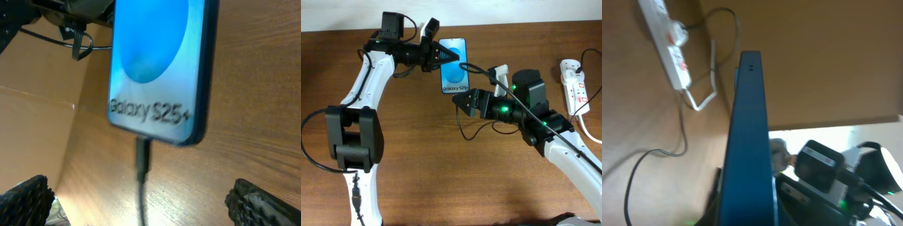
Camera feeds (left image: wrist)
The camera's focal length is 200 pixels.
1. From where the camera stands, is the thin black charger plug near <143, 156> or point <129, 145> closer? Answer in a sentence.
Looking at the thin black charger plug near <143, 156> and point <129, 145>, what sits nearer the lens is the thin black charger plug near <143, 156>.
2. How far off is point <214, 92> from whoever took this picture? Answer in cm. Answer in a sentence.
Seen from the camera, point <214, 92> lies at a depth of 35.0 cm.
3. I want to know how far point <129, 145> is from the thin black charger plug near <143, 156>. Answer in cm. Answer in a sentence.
The distance separating point <129, 145> and the thin black charger plug near <143, 156> is roughly 39.6 cm.
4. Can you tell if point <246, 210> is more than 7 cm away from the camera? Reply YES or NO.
YES
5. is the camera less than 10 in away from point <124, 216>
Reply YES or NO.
NO
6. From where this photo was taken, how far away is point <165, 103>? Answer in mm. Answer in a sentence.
The camera is separated from point <165, 103> by 95 mm.
